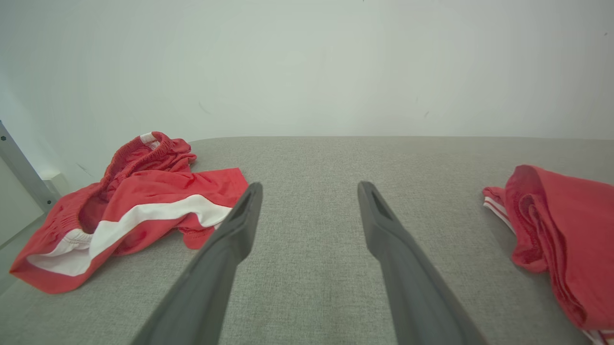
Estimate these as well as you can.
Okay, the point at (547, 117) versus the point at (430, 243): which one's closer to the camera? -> point at (430, 243)
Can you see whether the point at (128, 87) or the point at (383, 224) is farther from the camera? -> point at (128, 87)
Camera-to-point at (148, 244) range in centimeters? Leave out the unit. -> 22.0
